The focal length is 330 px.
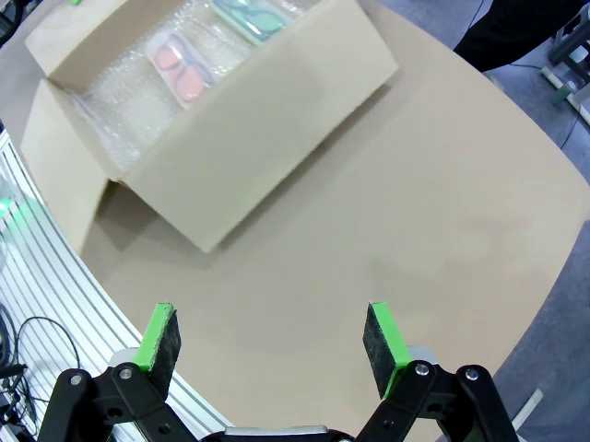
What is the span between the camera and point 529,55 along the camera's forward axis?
1339 mm

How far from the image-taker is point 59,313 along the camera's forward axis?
0.548 meters

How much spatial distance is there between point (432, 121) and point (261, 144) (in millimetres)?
237

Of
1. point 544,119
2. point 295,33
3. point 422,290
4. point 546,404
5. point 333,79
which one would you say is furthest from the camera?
point 544,119

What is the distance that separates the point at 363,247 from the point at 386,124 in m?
0.163

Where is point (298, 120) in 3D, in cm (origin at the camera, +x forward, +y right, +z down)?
(35.0, 0.3, -11.7)

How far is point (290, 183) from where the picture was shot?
40.5 cm

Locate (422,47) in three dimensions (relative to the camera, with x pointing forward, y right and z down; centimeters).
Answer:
(42.7, 19.2, -27.3)

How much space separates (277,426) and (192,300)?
0.634 feet

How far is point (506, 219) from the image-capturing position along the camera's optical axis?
0.383 m

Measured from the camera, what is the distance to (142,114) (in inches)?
16.33

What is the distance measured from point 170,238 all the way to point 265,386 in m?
0.220

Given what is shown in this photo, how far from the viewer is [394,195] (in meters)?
0.396

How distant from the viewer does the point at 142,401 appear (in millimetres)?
76

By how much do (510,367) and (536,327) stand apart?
0.216 metres

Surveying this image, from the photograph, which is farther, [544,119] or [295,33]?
[544,119]

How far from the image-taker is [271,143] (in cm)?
34.9

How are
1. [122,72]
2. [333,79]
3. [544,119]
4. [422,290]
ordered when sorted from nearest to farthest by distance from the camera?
[333,79]
[422,290]
[122,72]
[544,119]

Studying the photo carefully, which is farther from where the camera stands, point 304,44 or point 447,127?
point 447,127

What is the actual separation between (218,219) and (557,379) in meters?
1.675

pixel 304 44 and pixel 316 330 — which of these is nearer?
pixel 304 44

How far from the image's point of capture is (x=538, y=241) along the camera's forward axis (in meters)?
0.375

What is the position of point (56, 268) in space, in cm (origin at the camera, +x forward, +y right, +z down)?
(55.8, -49.1, 8.4)
